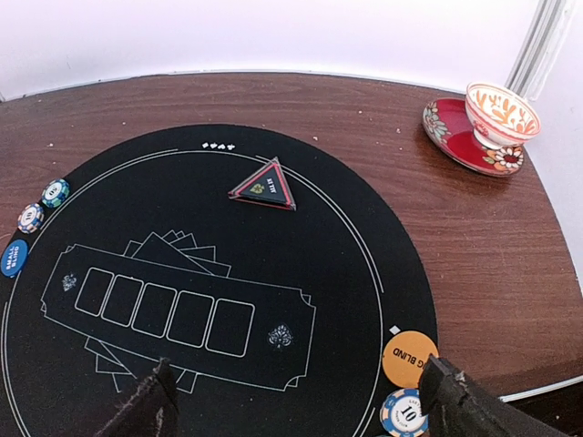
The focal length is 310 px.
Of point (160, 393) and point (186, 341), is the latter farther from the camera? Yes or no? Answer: Yes
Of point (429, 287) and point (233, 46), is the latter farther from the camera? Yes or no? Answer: Yes
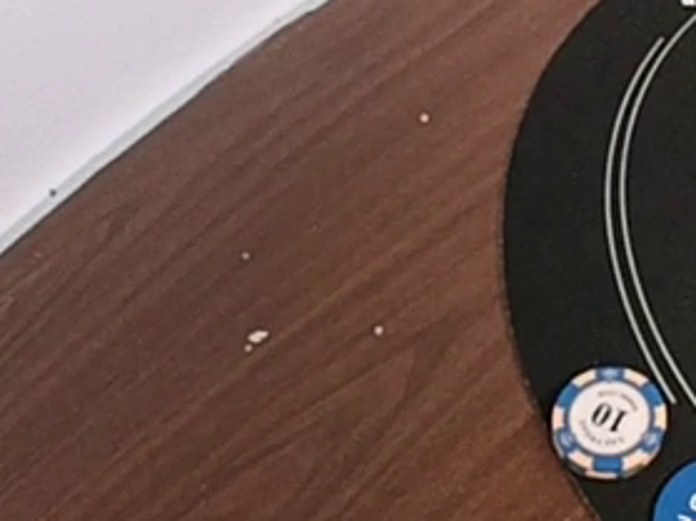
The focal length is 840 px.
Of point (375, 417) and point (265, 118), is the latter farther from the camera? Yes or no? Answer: Yes
